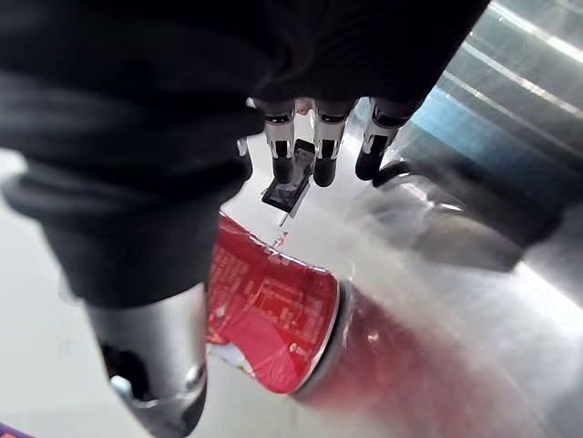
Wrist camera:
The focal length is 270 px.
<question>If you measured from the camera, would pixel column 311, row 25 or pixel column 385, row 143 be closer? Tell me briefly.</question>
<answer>Pixel column 311, row 25 is the nearer one.</answer>
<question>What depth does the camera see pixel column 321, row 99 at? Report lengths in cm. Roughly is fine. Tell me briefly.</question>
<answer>9 cm, roughly.</answer>
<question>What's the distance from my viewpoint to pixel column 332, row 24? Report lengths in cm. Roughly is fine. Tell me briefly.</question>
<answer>Depth: 6 cm.</answer>
